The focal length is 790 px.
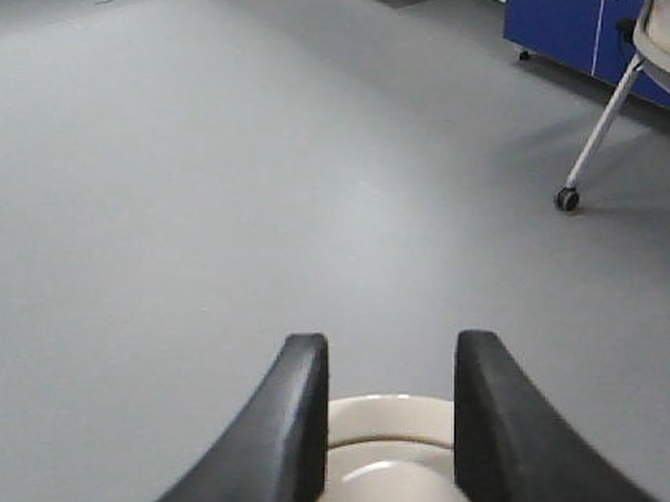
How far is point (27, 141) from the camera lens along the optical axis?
91.91 inches

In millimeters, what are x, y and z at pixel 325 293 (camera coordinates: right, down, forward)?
(-20, 89, 1682)

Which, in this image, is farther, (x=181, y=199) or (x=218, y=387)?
(x=181, y=199)

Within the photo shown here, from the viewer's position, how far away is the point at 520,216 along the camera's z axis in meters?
1.87

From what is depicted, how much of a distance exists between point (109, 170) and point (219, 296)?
2.216 feet

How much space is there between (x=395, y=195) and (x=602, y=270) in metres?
0.55

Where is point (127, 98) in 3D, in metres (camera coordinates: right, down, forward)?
(-0.659, -0.488, 2.538)

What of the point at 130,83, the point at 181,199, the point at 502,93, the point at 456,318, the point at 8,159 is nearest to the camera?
the point at 456,318

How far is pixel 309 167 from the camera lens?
211.7 centimetres

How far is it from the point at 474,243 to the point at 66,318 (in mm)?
886

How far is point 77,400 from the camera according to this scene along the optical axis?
149.3cm

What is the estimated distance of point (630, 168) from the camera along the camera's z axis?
6.591 feet

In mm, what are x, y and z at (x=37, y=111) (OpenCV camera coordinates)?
(-919, -437, 2500)

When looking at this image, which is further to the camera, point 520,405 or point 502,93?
point 502,93

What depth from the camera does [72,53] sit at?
9.446 feet

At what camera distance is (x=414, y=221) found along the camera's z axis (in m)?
1.88

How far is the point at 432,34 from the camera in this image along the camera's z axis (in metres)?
2.86

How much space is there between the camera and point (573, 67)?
2541 millimetres

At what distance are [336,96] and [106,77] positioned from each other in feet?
2.66

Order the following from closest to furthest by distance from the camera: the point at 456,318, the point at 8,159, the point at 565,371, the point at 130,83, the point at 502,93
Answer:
the point at 565,371, the point at 456,318, the point at 8,159, the point at 502,93, the point at 130,83

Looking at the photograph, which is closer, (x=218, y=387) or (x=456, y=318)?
(x=218, y=387)

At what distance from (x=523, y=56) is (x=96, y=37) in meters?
1.59

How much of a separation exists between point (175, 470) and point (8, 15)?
2.55 m
